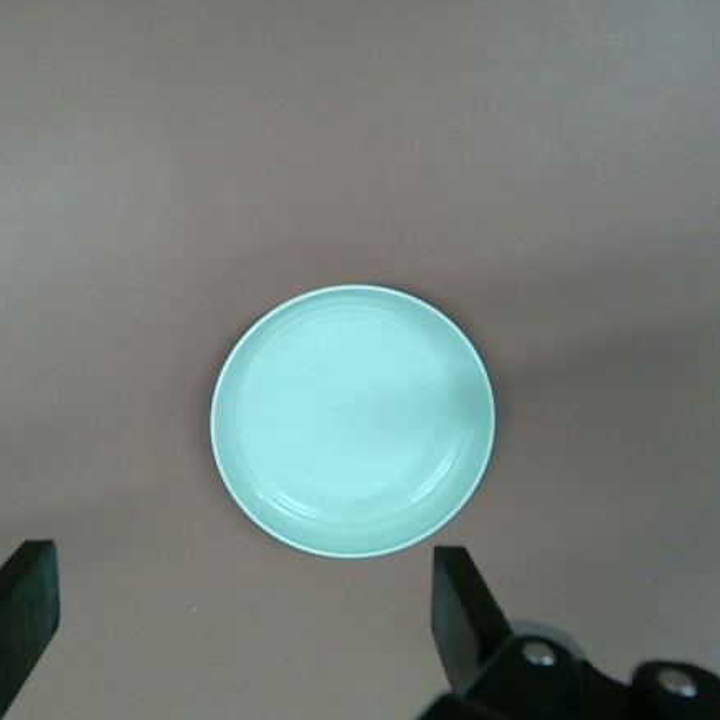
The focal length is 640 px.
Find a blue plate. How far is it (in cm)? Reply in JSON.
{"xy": [352, 405], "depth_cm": 46.2}
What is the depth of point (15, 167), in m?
0.441
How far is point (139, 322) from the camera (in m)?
0.458
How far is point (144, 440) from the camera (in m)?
0.473
